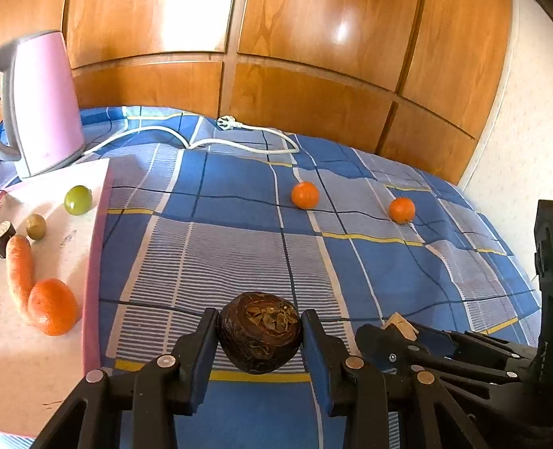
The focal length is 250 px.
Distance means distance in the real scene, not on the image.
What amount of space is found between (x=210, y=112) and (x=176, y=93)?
0.279 ft

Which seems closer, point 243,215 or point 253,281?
point 253,281

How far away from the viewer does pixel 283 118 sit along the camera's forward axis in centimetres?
49.7

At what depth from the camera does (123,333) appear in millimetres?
129

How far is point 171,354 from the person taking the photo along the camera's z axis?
74mm

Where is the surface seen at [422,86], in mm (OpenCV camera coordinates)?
(364, -350, 456)

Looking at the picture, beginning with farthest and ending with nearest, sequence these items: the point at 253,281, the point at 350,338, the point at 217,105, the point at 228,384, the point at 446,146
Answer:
the point at 446,146
the point at 217,105
the point at 253,281
the point at 350,338
the point at 228,384

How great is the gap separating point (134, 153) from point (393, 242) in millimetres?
379

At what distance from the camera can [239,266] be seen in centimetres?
20.3

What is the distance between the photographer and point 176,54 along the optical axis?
372mm

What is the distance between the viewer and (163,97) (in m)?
0.419

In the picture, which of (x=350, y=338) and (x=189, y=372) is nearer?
(x=189, y=372)

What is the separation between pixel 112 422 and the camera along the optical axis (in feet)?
0.145

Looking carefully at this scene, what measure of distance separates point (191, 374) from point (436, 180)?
69.0 cm

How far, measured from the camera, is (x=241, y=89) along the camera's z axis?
445mm

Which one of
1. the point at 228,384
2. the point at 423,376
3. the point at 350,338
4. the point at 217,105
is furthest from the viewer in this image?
the point at 217,105

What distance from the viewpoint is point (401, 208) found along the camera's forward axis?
0.314 metres

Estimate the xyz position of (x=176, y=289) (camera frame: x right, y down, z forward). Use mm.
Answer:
(-75, 48, 168)

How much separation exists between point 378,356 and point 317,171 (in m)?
0.305

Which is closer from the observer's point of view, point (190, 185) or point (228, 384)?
point (228, 384)

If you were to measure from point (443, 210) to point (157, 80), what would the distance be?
629 mm

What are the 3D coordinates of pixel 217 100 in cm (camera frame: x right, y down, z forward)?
(-11.5, -25.8, 44.9)

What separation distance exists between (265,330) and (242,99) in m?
0.476
